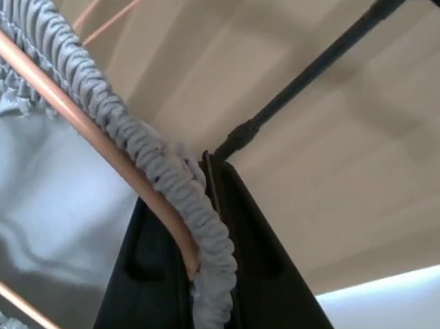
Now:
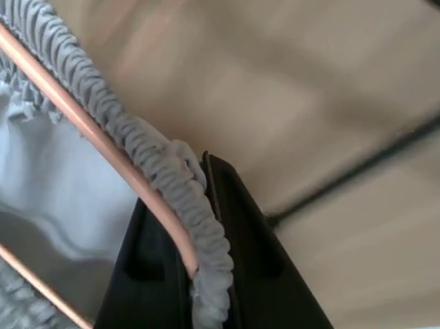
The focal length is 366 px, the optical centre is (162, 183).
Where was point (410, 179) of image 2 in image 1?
[360, 127]
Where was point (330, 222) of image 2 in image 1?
[295, 173]
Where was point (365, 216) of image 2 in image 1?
[324, 165]
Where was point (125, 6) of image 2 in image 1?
out of view
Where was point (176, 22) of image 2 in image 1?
out of view
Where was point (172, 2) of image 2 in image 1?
out of view
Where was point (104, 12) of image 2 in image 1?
out of view
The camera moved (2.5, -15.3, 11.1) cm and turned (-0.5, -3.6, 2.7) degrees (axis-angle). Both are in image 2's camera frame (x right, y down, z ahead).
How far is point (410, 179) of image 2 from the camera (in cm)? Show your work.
Match in image 1: (360, 127)
Lens distortion: small
Corrected for the turn = (360, 127) rotated by (0.5, 3.6, -2.7) degrees = (388, 111)
Disparity in y = 111 - 179 = -68 px
Pixels from centre = 111 - 183 = -72 px
Depth = (focal length × move down - pixels from centre × move ahead) / disparity = (366 × (-15.3) - (-72) × 11.1) / (-68) = (-5599.8 - (-799.2)) / (-68) = -4800.6 / (-68) = 70.6 cm
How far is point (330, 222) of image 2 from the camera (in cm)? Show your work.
Match in image 1: (295, 173)
Lens distortion: small
Corrected for the turn = (295, 173) rotated by (0.5, 3.6, -2.7) degrees = (321, 163)
Disparity in y = 163 - 222 = -59 px
Pixels from centre = 163 - 183 = -20 px
Depth = (focal length × move down - pixels from centre × move ahead) / disparity = (366 × (-15.3) - (-20) × 11.1) / (-59) = (-5599.8 - (-222)) / (-59) = -5377.8 / (-59) = 91.1 cm
